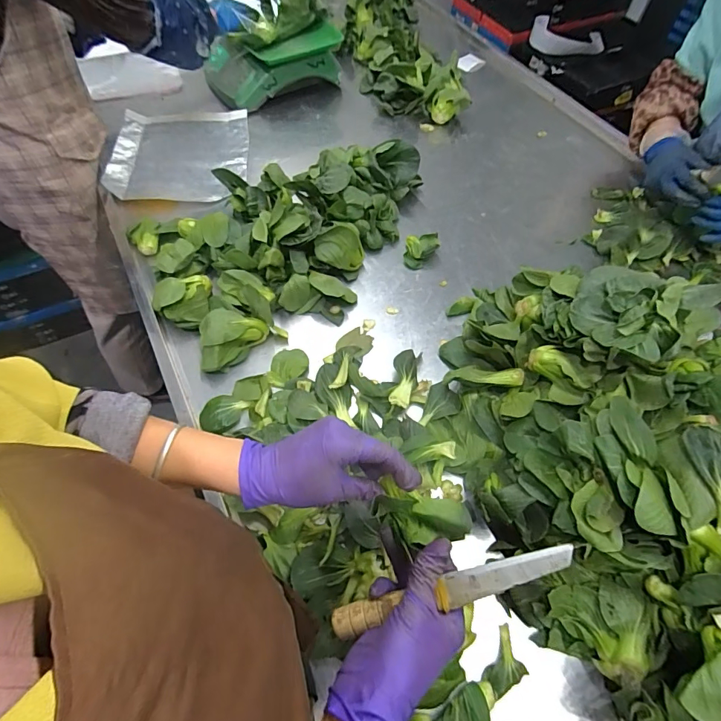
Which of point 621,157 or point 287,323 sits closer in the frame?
point 287,323

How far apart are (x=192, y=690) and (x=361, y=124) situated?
3.731 feet

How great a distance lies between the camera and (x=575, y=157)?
98.1 centimetres

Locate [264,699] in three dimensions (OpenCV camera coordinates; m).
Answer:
(-0.056, 0.200, 0.255)

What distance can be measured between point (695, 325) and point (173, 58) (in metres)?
0.986

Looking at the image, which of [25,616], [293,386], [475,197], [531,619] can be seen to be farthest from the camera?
[475,197]

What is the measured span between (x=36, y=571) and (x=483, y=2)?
2199 mm

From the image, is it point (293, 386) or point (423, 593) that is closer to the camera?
point (423, 593)

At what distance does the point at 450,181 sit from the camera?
3.016 ft

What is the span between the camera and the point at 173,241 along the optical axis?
750 millimetres

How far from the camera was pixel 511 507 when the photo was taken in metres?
0.485

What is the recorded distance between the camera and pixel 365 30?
3.798 feet

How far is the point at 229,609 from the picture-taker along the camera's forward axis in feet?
0.845

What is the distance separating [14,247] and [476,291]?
4.499ft

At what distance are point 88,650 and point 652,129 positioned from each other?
1065 mm

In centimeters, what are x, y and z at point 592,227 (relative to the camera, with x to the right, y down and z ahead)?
(46.1, -26.5, 85.8)

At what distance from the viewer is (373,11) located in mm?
1220

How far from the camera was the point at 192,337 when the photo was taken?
689mm

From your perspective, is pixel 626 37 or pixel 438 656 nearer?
pixel 438 656

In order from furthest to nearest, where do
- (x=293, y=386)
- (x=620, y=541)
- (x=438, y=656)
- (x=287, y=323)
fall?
(x=287, y=323) > (x=293, y=386) > (x=620, y=541) > (x=438, y=656)

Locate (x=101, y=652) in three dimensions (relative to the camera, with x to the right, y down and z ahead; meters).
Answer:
(-0.098, 0.111, 0.163)

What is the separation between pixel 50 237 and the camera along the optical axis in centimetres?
85.8

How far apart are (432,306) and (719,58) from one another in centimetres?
66.5
